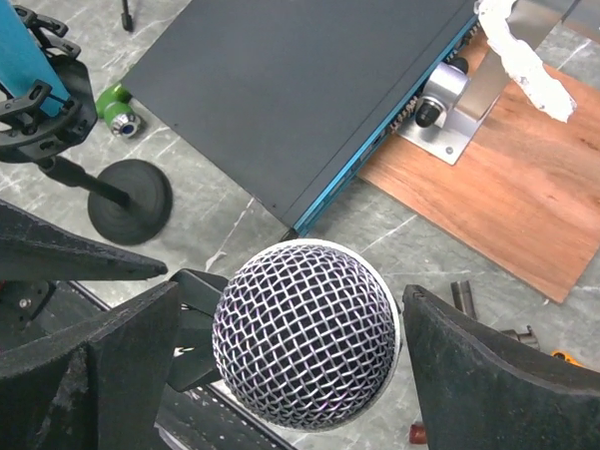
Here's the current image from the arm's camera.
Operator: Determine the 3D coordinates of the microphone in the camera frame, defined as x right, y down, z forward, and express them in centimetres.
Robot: 0.0, 1.9, 10.3
